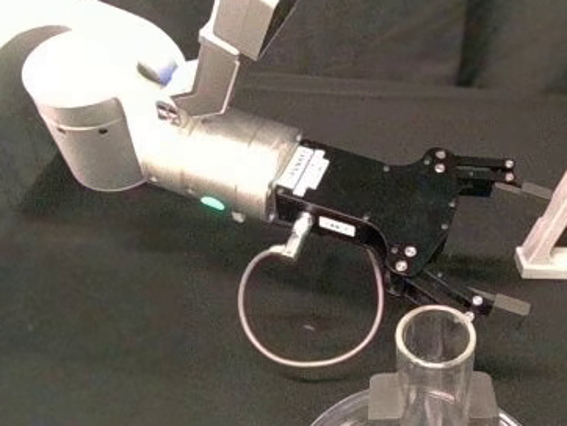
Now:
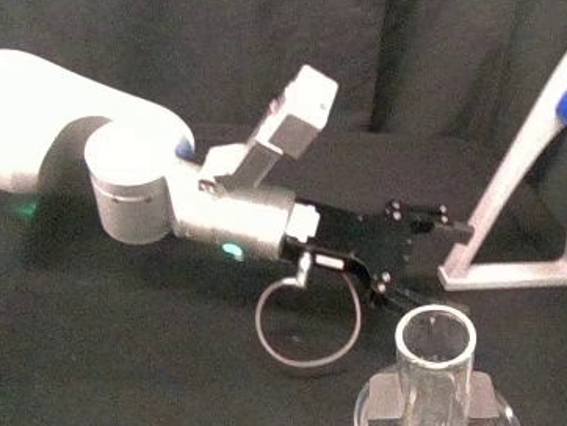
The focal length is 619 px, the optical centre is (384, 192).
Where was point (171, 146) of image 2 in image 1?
[136, 62]
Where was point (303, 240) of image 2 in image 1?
[300, 193]
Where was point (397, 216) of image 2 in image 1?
[439, 170]
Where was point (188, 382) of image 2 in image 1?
[159, 371]
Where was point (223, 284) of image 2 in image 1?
[236, 251]
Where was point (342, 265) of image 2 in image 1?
[353, 232]
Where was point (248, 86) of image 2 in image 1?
[314, 30]
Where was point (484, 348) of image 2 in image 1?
out of view
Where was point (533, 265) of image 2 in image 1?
out of view
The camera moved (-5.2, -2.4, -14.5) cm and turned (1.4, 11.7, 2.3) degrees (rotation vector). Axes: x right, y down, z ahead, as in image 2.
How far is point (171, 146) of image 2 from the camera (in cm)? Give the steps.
Match in image 1: (136, 62)
Lens distortion: small
Corrected for the turn = (136, 62) rotated by (-1.4, -11.7, -2.3) degrees = (-30, 78)
Shift in x = -30 − 171 = -201 px
Pixels from centre = -30 − 384 = -414 px
Depth = (focal length × move right − pixels from centre × move ahead) / shift = (619 × (-5.2) − (-414) × (-14.5)) / (-201) = (-3218.8 − 6003) / (-201) = -9221.8 / (-201) = 45.9 cm
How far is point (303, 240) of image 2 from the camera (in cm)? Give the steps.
Match in image 1: (300, 193)
Lens distortion: small
Corrected for the turn = (300, 193) rotated by (-1.4, -11.7, -2.3) degrees = (166, 215)
Shift in x = 166 − 303 = -137 px
Pixels from centre = 166 − 384 = -218 px
Depth = (focal length × move right − pixels from centre × move ahead) / shift = (619 × (-5.2) − (-218) × (-14.5)) / (-137) = (-3218.8 − 3161) / (-137) = -6379.8 / (-137) = 46.6 cm
